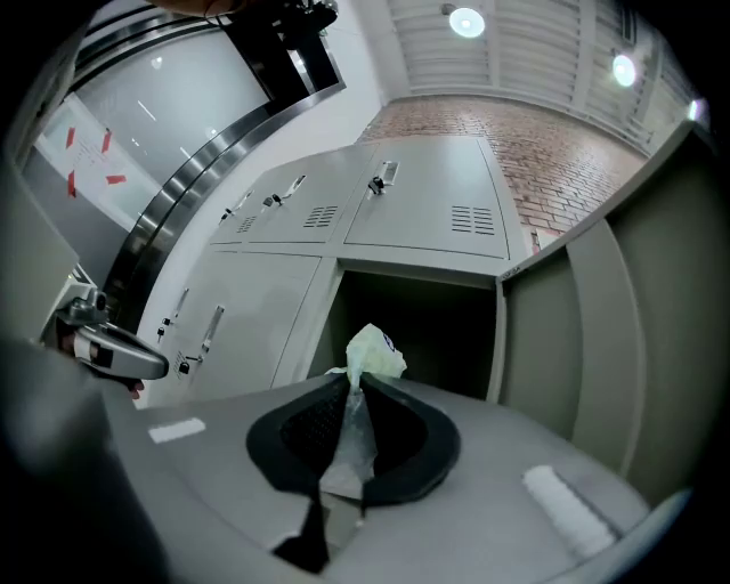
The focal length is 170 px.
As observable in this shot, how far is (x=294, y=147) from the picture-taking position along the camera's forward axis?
2.603ft

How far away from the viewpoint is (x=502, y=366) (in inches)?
6.07

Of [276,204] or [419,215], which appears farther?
[276,204]

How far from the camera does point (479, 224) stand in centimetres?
23.5

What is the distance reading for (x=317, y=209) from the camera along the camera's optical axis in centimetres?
35.9

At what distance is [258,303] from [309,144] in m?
1.15

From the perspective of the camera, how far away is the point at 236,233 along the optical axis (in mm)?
440

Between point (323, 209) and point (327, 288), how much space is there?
0.20 meters

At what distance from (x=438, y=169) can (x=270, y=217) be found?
0.43 metres

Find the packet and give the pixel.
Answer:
(372, 353)

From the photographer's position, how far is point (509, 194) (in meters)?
0.24

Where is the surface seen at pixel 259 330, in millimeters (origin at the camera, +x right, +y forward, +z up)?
(-181, 265, -69)

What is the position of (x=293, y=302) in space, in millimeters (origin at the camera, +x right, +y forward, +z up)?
(-116, 269, -21)

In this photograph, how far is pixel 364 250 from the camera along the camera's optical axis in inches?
10.76

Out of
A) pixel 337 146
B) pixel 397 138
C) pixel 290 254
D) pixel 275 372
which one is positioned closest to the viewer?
pixel 275 372

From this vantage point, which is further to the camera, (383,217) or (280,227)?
(280,227)

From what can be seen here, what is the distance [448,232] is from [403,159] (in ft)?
0.87

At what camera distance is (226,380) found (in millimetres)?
241
